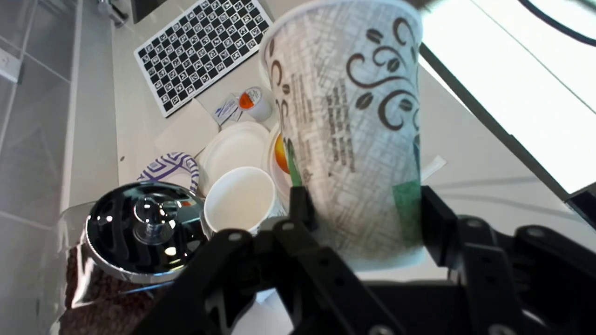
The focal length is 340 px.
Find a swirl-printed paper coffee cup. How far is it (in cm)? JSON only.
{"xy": [340, 45], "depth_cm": 13.7}
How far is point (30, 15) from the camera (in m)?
0.712
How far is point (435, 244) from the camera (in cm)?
14.1
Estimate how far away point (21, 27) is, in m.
0.671
